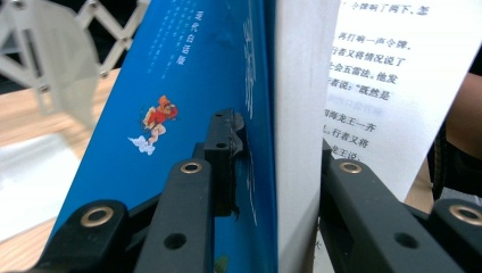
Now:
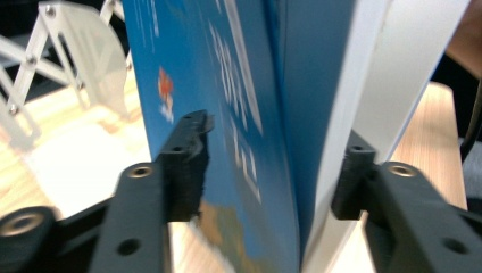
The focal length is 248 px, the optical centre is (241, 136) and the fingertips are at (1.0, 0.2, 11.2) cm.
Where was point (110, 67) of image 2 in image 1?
[82, 73]
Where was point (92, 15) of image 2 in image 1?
[68, 15]
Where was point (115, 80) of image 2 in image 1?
[85, 87]
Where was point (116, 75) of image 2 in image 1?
[87, 82]
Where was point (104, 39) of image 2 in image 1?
[78, 42]
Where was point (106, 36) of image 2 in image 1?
[81, 40]
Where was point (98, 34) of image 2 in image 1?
[72, 36]
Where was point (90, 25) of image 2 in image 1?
[64, 26]
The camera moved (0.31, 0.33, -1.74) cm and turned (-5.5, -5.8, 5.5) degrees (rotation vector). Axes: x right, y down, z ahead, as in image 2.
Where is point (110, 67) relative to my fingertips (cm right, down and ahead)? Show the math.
In image 1: (82, 73)
Lens distortion: small
Corrected for the turn = (82, 73) rotated by (5.5, 5.8, -5.5) degrees = (106, 66)
Shift in x = 106 - 110 = -4 px, too small to triangulate
Depth by eye ~ 28.6 cm
Right of the camera = (x - centre x) * depth / focal length = (110 - 241) * 28.6 / 248 = -15.1 cm
Down from the camera = (y - centre y) * depth / focal length = (67 - 136) * 28.6 / 248 = -8.0 cm
Offset = (right, down, depth) - fingertips = (-15.1, -8.0, 28.6) - (1.0, 0.2, 11.2) = (-16.1, -8.2, 17.4) cm
Between the fingers? no
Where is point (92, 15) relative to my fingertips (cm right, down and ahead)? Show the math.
In image 1: (68, 15)
Lens distortion: small
Corrected for the turn = (68, 15) rotated by (5.5, 5.8, -5.5) degrees = (84, 9)
Shift in x = 84 - 92 = -8 px, too small to triangulate
Depth by eye ~ 25.8 cm
Right of the camera ~ -15.7 cm
Down from the camera ~ -12.8 cm
Offset = (right, down, depth) - fingertips = (-15.7, -12.8, 25.8) - (1.0, 0.2, 11.2) = (-16.7, -13.0, 14.6) cm
Between the fingers? no
